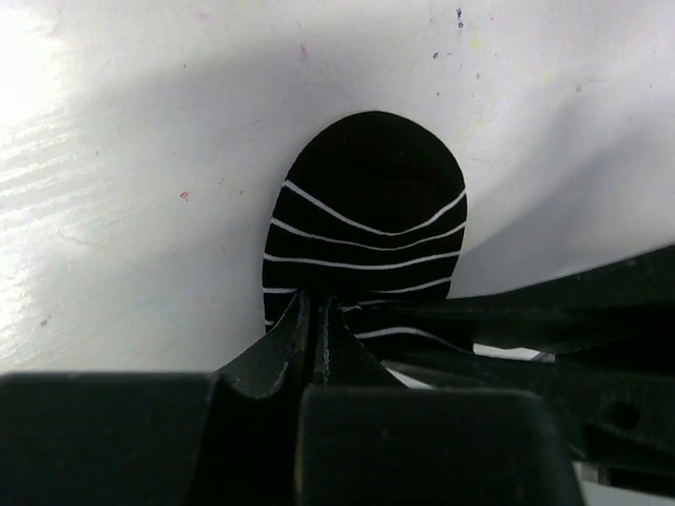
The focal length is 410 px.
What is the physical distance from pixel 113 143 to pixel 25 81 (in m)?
0.023

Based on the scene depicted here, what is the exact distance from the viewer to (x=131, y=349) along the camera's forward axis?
0.136 meters

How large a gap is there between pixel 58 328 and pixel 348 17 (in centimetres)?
13.3

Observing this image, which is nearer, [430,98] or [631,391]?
[631,391]

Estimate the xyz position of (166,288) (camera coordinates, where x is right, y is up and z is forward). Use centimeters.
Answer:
(-5.6, -1.1, 13.5)

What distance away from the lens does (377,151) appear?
0.486ft

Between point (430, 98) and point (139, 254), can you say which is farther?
point (430, 98)

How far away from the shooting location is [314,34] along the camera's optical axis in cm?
12.9

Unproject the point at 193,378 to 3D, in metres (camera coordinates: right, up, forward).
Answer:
(-0.012, -0.010, 0.034)

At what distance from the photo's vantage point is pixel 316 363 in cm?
9.0

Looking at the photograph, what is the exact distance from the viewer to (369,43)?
5.42 inches

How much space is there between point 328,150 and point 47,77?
0.266 feet

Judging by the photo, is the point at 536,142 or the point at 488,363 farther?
the point at 536,142

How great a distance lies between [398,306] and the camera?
6.51 inches

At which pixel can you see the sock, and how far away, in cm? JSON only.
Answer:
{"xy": [364, 221], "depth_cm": 15.4}

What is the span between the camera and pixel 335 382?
0.075m

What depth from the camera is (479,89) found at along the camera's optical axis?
0.530 ft

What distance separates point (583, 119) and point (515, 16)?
64 millimetres
